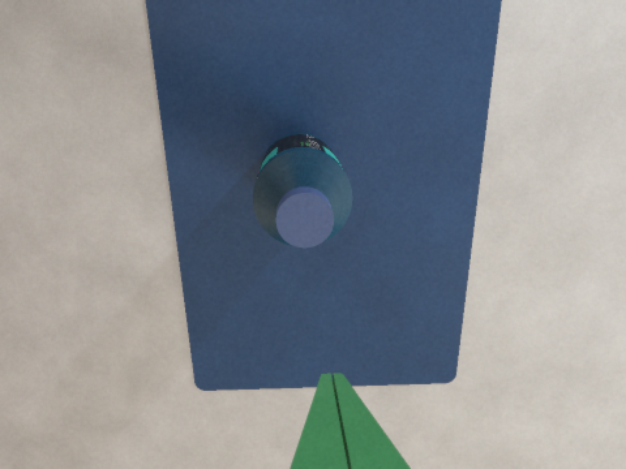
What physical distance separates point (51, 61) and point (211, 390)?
0.313 m

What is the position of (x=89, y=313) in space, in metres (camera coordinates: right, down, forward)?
(-0.203, 0.072, 0.381)

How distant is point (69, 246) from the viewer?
0.359m

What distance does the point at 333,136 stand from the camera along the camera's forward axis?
338mm

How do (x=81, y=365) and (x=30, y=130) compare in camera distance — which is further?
(x=81, y=365)

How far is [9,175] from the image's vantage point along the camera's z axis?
0.336 meters

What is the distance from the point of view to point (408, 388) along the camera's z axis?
1.400 feet

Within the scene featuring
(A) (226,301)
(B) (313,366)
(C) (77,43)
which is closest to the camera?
(C) (77,43)

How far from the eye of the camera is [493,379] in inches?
16.84

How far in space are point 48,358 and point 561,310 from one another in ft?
1.573

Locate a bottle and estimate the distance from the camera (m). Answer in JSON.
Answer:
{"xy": [301, 185], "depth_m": 0.232}

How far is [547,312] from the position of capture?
1.327 feet

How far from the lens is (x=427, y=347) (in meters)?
0.409

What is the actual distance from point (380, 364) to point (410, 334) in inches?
1.65

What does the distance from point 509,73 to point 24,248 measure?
0.418m

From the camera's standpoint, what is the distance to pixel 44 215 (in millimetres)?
348

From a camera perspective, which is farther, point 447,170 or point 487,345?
point 487,345

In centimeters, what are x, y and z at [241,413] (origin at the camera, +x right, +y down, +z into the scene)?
(-7.1, 18.0, 42.7)
